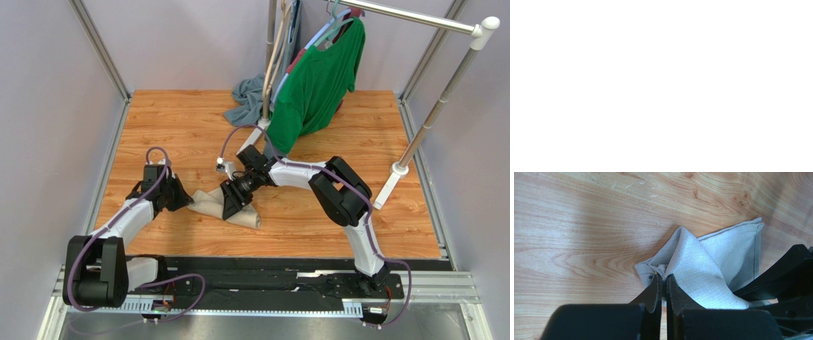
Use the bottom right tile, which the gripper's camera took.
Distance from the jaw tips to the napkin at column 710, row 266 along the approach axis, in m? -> about 0.029 m
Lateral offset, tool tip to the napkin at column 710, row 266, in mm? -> right 56 mm
